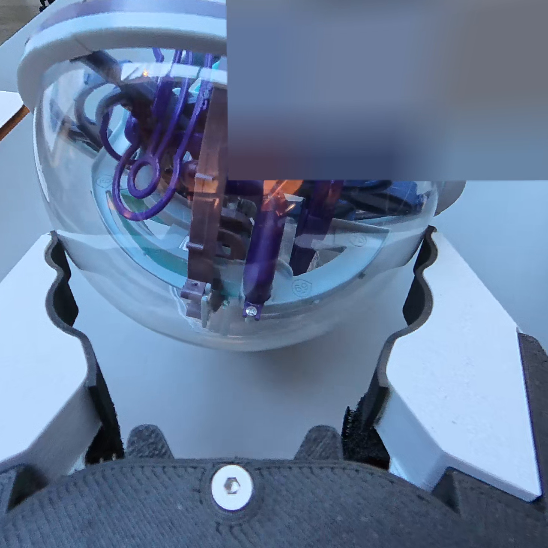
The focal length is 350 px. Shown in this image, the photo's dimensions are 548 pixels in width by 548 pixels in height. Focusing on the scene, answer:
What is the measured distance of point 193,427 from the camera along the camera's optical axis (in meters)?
0.206

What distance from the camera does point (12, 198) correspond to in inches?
12.17

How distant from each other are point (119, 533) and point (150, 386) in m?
0.184

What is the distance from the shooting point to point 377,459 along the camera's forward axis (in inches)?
7.52

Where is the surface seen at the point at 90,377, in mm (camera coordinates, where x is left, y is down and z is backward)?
(38, 21, -69)

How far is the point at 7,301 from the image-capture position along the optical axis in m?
0.084

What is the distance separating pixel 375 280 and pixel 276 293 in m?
0.033

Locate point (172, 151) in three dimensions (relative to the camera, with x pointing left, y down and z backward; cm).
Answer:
(2.9, -3.5, -9.3)

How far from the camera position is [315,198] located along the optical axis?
0.322 ft

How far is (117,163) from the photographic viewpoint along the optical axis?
0.318 ft

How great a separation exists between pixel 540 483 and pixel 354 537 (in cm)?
3.3

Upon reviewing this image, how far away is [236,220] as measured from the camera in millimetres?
99

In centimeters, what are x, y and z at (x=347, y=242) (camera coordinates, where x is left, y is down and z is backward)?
(-2.1, -1.0, -10.6)

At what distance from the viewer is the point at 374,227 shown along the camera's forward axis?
0.351ft

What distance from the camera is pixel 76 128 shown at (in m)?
0.095
